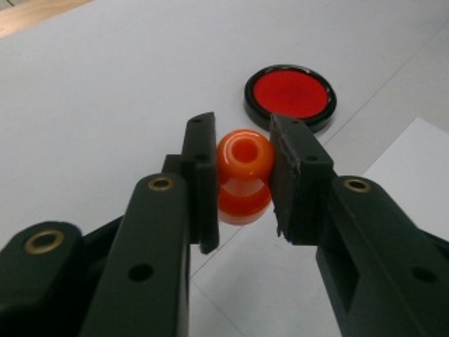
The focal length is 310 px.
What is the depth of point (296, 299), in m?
0.152
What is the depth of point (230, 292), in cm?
15.4
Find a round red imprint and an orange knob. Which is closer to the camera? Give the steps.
Round red imprint: pixel (291, 94), depth ~ 22.7 cm
Orange knob: pixel (244, 150), depth ~ 10.7 cm
Compare the depths: 10.7 < 22.7
Closer to the camera: orange knob
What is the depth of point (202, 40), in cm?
28.9
